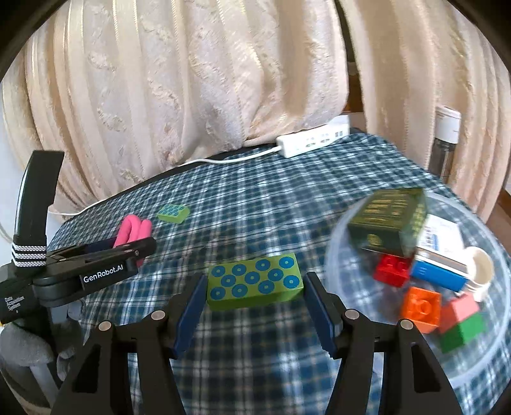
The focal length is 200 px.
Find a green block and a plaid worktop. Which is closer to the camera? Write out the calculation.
Green block: pixel (254, 286), depth ≈ 11.1 cm
Plaid worktop: pixel (255, 207), depth ≈ 28.6 cm
Compare the depths: 11.1 < 28.6
Closer to the camera: green block
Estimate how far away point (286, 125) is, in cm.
38.4
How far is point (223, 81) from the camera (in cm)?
31.4
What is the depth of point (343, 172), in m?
0.308
